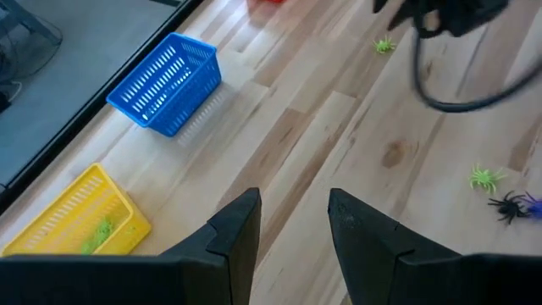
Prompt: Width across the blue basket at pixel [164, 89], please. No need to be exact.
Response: 16 centimetres

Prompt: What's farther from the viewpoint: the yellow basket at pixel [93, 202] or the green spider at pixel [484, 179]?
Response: The yellow basket

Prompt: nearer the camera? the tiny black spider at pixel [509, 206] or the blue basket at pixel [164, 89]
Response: The tiny black spider

